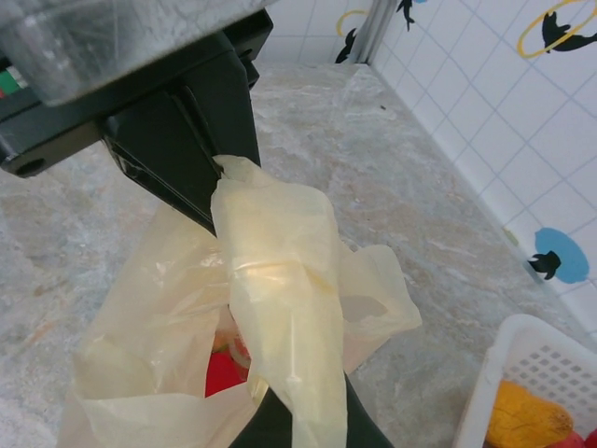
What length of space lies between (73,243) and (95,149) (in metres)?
0.15

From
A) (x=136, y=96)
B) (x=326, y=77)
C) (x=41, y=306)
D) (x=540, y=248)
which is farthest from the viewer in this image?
(x=326, y=77)

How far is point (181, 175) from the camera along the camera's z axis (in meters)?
0.11

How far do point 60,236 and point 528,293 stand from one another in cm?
60.1

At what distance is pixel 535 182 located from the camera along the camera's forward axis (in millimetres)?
549

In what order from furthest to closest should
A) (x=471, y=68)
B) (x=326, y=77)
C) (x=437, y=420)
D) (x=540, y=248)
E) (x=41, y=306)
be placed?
(x=326, y=77) > (x=471, y=68) > (x=540, y=248) > (x=437, y=420) > (x=41, y=306)

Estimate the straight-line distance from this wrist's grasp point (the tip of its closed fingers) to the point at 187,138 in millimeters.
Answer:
72

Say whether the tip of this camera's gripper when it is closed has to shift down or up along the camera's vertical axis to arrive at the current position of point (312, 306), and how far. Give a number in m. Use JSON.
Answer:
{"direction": "up", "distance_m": 0.017}

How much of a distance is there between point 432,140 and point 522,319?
423mm

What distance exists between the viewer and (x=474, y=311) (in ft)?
1.54

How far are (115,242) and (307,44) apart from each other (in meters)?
0.58

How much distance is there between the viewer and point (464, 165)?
2.164ft

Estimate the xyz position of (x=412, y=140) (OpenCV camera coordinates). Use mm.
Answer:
(202, -153, 665)

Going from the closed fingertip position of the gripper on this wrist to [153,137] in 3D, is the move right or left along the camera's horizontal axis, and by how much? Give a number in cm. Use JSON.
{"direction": "left", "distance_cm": 4.4}

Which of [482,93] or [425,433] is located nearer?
[425,433]

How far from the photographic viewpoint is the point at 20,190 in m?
0.41

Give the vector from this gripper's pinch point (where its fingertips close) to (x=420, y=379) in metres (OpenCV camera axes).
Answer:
(0.128, 0.135, 0.303)

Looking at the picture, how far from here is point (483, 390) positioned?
293mm

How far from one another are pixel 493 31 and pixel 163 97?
2.075ft

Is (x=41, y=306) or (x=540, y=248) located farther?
(x=540, y=248)

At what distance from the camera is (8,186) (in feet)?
1.36

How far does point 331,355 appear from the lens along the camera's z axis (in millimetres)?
75

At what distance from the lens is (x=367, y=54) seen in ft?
2.69

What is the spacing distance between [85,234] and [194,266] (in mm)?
318

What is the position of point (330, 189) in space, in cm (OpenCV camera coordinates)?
(4.2, -5.1, 53.7)

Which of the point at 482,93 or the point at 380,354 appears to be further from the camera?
the point at 482,93

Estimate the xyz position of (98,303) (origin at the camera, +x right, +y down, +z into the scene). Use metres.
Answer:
(-0.204, 0.079, 0.362)
